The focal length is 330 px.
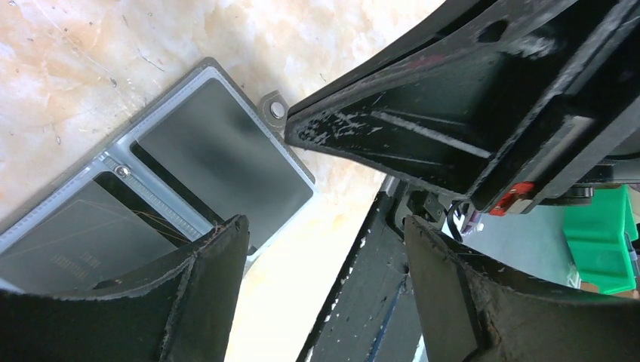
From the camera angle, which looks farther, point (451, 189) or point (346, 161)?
point (346, 161)

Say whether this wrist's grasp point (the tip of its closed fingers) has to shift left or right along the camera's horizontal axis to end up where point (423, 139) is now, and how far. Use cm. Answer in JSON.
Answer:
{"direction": "right", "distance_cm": 3.9}

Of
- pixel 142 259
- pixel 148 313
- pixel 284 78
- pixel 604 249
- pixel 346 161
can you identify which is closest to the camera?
pixel 148 313

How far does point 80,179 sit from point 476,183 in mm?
173

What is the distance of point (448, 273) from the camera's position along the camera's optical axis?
0.10 meters

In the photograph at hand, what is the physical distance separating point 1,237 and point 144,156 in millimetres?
63

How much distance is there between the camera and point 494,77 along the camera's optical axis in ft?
0.37

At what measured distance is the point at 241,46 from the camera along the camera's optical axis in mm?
201

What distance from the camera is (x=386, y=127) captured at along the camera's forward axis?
0.417ft

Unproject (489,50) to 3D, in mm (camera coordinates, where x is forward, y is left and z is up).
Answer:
(95, -48, 38)

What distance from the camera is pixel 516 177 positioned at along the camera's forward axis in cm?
11.5

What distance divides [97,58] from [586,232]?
2.281ft

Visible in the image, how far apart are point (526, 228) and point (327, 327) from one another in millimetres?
381

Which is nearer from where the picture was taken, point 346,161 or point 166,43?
point 166,43

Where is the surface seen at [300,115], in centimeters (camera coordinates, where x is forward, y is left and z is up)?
(12.5, 1.0, 2.5)

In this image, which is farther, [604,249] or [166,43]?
[604,249]

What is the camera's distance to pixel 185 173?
6.95 inches

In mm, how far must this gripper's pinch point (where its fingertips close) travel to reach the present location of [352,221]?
112

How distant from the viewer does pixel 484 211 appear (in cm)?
12.9

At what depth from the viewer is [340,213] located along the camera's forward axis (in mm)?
251

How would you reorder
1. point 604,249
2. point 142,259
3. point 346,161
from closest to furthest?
1. point 142,259
2. point 346,161
3. point 604,249

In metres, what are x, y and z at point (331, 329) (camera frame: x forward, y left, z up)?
(0.240, -0.005, -0.110)

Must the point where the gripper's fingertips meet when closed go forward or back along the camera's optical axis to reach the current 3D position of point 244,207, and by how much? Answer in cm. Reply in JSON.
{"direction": "forward", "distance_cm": 5.0}

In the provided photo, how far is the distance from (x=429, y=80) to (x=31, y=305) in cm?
11.5

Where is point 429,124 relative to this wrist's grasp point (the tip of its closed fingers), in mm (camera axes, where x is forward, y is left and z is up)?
(-26, -39, 41)

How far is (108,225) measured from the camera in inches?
5.95

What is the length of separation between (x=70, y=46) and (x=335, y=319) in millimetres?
227
